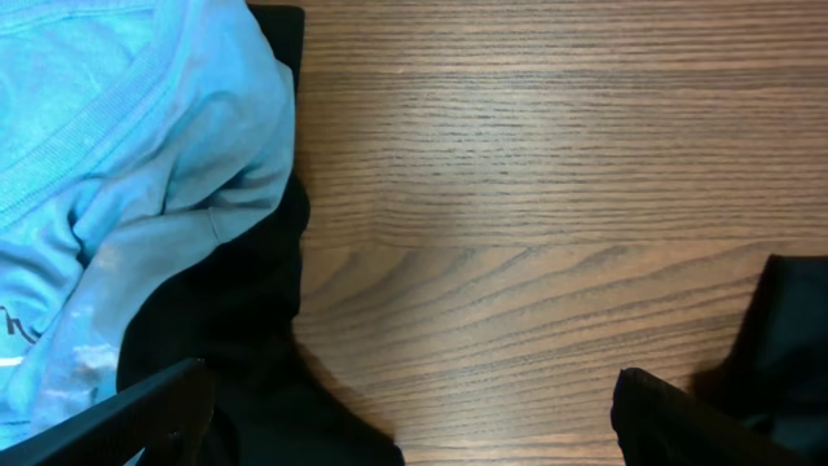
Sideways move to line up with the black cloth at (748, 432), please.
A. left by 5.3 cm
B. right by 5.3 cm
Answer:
B.
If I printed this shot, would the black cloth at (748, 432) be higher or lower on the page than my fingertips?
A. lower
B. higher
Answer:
A.
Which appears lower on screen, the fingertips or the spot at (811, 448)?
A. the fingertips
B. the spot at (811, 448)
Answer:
B.
